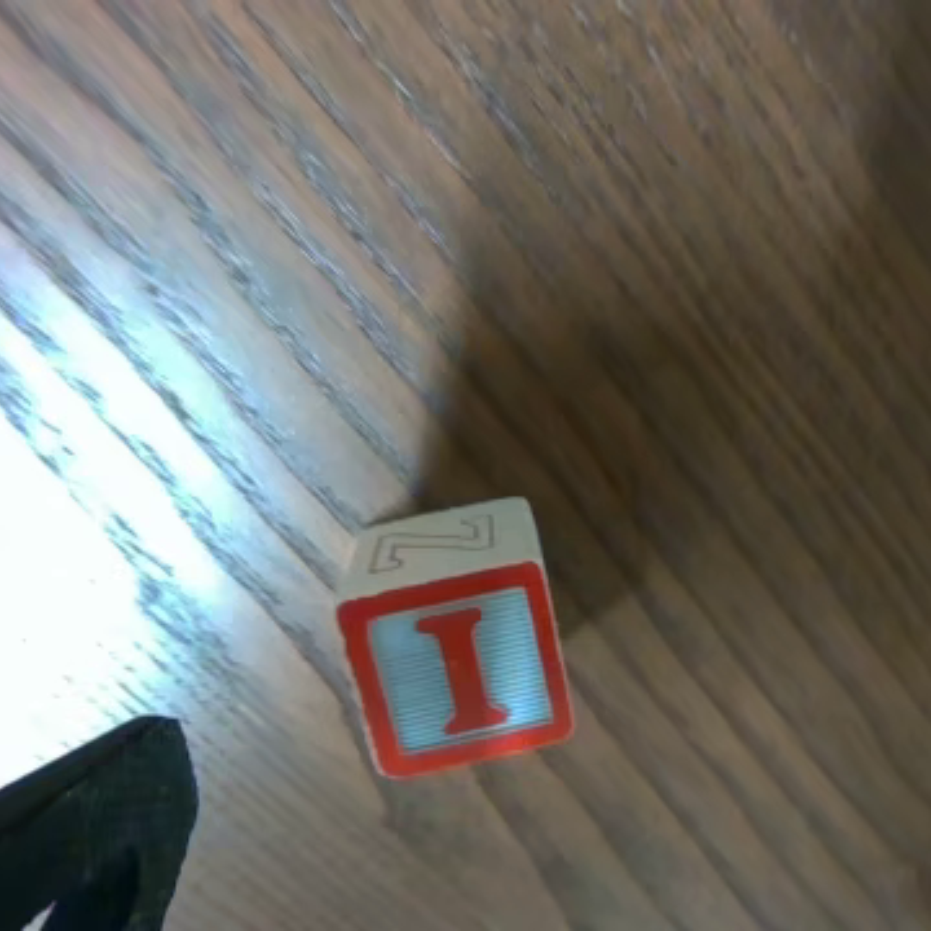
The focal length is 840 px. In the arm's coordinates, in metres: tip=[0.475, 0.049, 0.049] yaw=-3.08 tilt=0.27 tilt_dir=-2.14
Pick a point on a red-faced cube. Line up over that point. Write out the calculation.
Red-faced cube: pixel (446, 603)
Spot straight below the gripper: (533, 653)
Error right in the picture ≈ -0.012 m
Error up in the picture ≈ 0.008 m
Picture right, in the arm's axes = (cos(yaw), sin(yaw)) = (cos(-3.08), sin(-3.08)) = (-0.998, -0.062)
Picture up, in the arm's axes = (-sin(yaw), cos(yaw)) = (0.062, -0.998)
Move = error right × picture right + error up × picture up = -0.012 × (-0.998, -0.062) + 0.008 × (0.062, -0.998) = (0.012, -0.007) m
New position = tip + move = (0.475, 0.049) + (0.012, -0.007) = (0.487, 0.042) m
Length of the move = √(0.012² + (-0.007)²) = 0.014 m
Lined up already (within 0.02 m)? 0.014 < 0.02, so yes
